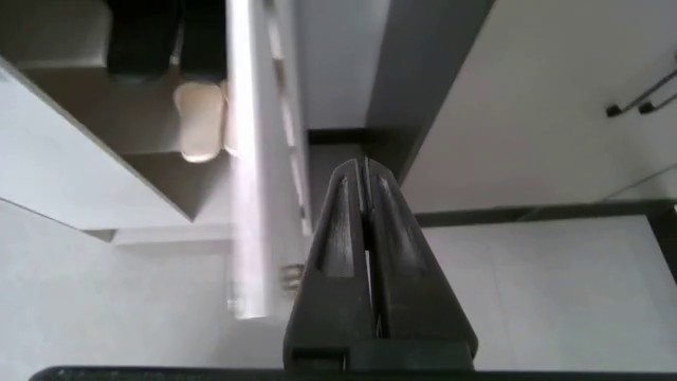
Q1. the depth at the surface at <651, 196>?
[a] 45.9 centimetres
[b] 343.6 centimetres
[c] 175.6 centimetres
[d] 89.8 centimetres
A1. d

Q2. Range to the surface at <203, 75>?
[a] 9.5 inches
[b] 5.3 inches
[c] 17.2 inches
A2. c

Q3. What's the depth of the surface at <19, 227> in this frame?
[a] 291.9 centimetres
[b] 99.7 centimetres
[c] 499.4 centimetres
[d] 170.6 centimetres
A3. b

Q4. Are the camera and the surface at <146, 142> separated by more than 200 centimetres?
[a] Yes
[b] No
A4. b

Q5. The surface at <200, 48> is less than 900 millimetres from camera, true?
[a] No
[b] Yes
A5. b

